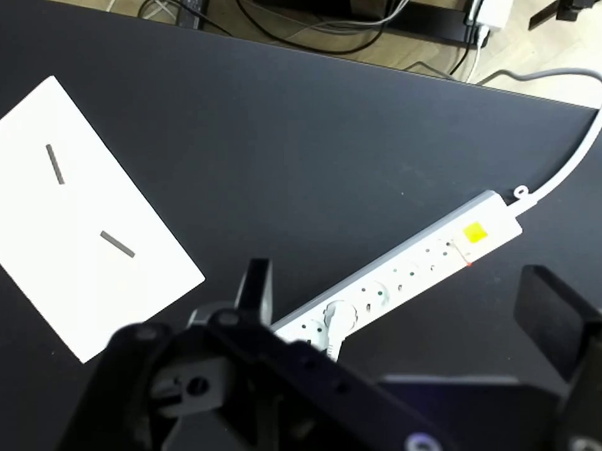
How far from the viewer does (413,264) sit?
0.50 metres

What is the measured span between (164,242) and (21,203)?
189mm

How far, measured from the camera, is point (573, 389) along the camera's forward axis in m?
0.08

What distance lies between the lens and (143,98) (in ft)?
1.75

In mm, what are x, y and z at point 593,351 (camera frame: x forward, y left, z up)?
(96, -62, -27)

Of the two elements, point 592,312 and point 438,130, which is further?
point 438,130

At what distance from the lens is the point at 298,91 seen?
509 mm

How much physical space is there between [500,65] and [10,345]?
119.7cm

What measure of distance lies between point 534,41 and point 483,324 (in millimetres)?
928

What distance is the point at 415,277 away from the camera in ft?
1.66

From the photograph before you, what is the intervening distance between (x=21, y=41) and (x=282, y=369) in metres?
0.60

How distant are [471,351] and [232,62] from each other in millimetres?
432

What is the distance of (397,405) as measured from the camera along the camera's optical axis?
7.7 centimetres

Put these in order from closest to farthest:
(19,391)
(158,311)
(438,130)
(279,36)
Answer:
(438,130), (158,311), (19,391), (279,36)

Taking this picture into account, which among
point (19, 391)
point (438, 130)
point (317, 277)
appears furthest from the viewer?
point (19, 391)

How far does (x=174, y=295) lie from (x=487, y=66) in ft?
3.29

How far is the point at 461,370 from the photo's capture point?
0.55 meters

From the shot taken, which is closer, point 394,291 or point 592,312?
point 592,312

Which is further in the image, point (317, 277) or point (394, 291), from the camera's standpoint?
point (317, 277)

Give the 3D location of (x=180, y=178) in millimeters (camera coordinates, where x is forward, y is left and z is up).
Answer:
(547, 143, 55)

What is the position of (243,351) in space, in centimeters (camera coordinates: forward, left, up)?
(10.2, 1.3, -2.8)

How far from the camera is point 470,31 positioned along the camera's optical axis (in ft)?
3.66

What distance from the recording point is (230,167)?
1.760 ft
